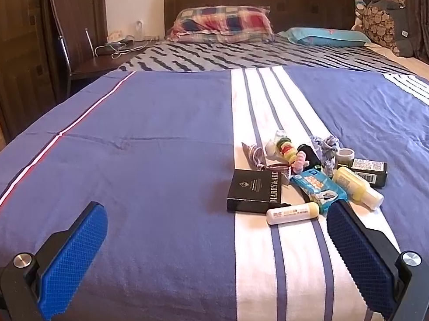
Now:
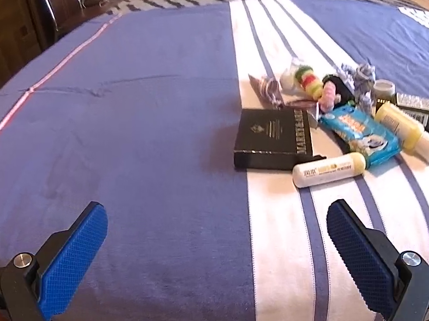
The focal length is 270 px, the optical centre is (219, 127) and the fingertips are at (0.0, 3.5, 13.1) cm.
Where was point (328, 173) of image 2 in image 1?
[291, 215]
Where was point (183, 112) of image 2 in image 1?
[189, 168]
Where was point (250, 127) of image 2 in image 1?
[239, 183]
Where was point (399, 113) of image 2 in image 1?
[351, 174]
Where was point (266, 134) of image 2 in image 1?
[250, 188]
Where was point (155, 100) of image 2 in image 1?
[167, 156]
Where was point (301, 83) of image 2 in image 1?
[281, 151]
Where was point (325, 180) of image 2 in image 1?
[289, 220]
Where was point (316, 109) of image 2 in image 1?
[289, 171]
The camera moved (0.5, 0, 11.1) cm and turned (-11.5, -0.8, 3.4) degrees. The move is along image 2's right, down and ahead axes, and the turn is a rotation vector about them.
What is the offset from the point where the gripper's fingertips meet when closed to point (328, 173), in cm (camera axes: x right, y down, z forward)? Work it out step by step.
Match in image 1: (291, 215)
Lens distortion: small
With the camera's turn undone = (291, 215) rotated by (11.5, 0.8, -3.4) degrees = (295, 154)
Shift in x = 295 - 328 = -33 px
Pixels from centre = 295 - 219 = 76 px
Depth = (focal length * move right - pixels from centre * move ahead) / shift = (270 * 0.5 - 76 * 11.1) / (-33) = (135 - 843.6) / (-33) = -708.6 / (-33) = 21.5 cm
Right of the camera ≈ 9.3 cm
Down from the camera ≈ 3.9 cm
Offset = (right, down, depth) - fingertips = (9.3, 3.9, 21.5) - (0.0, 3.5, 13.1) = (9.3, 0.4, 8.4) cm
Would the fingertips close on that exact spot? no
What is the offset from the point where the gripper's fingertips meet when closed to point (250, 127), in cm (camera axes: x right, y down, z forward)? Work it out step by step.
Match in image 1: (239, 183)
Lens distortion: small
With the camera's turn undone = (239, 183) rotated by (11.5, 0.8, -3.4) degrees = (244, 127)
Shift in x = 244 - 250 = -6 px, too small to triangulate
Depth ≈ 25.8 cm
Right of the camera = (x - centre x) * depth / focal length = (250 - 219) * 25.8 / 270 = 3.0 cm
Down from the camera = (y - centre y) * depth / focal length = (127 - 127) * 25.8 / 270 = 0.0 cm
Offset = (right, down, depth) - fingertips = (3.0, 0.0, 25.8) - (0.0, 3.5, 13.1) = (3.0, -3.5, 12.7) cm
Would the fingertips close on that exact spot? no
